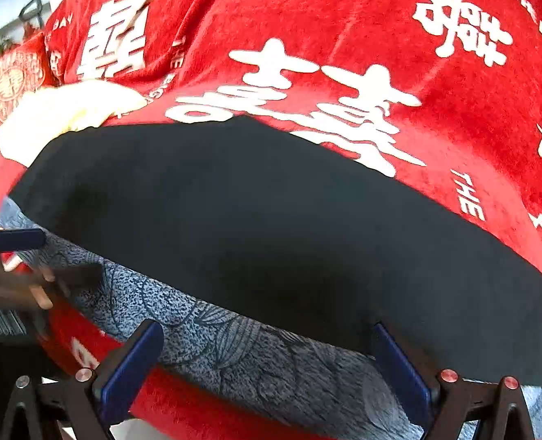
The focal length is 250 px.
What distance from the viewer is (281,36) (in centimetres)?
38.2

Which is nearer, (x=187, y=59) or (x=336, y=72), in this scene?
(x=336, y=72)

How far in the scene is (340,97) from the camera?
402mm

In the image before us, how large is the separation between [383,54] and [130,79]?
576mm

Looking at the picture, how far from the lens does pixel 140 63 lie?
1.710 ft

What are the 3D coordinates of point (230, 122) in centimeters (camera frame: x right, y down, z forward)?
(-4.3, -10.7, 25.9)

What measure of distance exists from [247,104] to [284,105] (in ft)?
0.185

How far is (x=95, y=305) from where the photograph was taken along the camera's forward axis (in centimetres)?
15.9

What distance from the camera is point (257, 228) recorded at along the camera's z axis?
0.608 feet

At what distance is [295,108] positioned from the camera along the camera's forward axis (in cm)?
35.9

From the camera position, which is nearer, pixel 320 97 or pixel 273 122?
pixel 273 122

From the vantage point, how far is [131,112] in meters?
0.424

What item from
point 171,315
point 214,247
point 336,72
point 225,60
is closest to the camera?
point 171,315

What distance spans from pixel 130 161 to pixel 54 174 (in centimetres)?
12.1

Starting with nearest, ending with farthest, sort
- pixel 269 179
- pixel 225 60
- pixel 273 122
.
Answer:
pixel 269 179
pixel 273 122
pixel 225 60

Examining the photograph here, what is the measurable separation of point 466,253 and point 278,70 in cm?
43.0

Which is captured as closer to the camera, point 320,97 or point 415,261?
point 415,261

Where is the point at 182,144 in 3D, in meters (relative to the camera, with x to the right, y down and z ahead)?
(-0.091, -0.081, 0.243)

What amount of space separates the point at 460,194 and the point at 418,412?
0.284 m

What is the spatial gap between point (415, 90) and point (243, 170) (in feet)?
1.143

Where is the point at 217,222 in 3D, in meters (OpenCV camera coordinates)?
(-0.041, 0.002, 0.188)

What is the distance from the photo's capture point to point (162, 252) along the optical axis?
0.564 feet

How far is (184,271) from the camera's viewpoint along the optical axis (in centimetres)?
16.4
